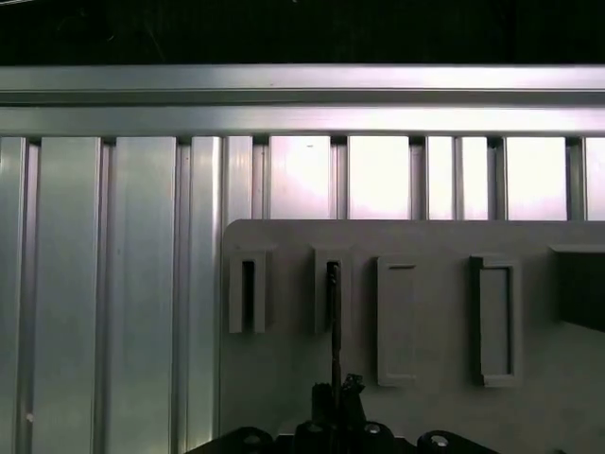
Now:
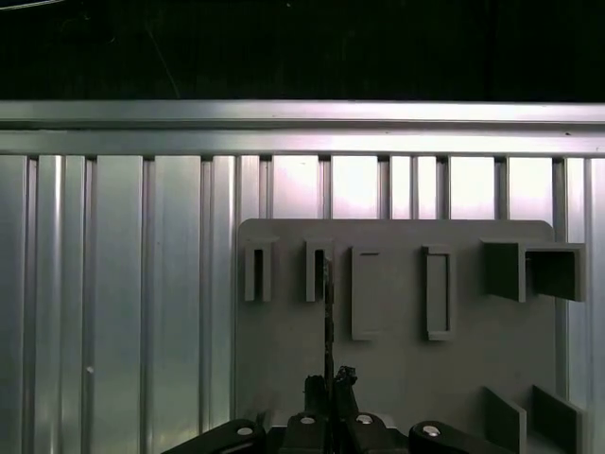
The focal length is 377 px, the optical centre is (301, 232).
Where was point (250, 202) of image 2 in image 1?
[241, 199]
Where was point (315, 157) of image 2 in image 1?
[326, 138]
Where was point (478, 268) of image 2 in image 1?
[548, 286]
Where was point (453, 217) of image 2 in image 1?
[511, 217]
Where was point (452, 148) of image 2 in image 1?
[509, 125]
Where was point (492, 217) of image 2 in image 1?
[563, 217]
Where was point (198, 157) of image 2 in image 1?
[172, 139]
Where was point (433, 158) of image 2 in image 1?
[483, 139]
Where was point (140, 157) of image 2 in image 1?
[97, 139]
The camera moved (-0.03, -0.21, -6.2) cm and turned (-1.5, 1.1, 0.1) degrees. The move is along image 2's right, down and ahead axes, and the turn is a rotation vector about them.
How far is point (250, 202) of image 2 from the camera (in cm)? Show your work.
Same point in image 1: (241, 199)
Lens distortion: small
Corrected for the turn = (241, 199) rotated by (1.5, -1.1, -0.1) degrees = (233, 189)
Disparity in x = 233 − 250 = -17 px
Pixels from centre = 233 − 301 = -68 px
Depth = (focal length × move right − pixels from centre × move ahead) / disparity = (377 × (-0.03) − (-68) × (-6.2)) / (-17) = (-11.31 − 421.6) / (-17) = -432.91 / (-17) = 25.5 cm
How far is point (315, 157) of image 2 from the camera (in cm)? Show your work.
Same point in image 1: (326, 138)
Lens distortion: small
Corrected for the turn = (326, 138) rotated by (1.5, -1.1, -0.1) degrees = (319, 128)
Disparity in y = 128 − 157 = -29 px
Pixels from centre = 128 − 232 = -104 px
Depth = (focal length × move down − pixels from centre × move ahead) / disparity = (377 × (-0.21) − (-104) × (-6.2)) / (-29) = (-79.17 − 644.8) / (-29) = -723.97 / (-29) = 25.0 cm
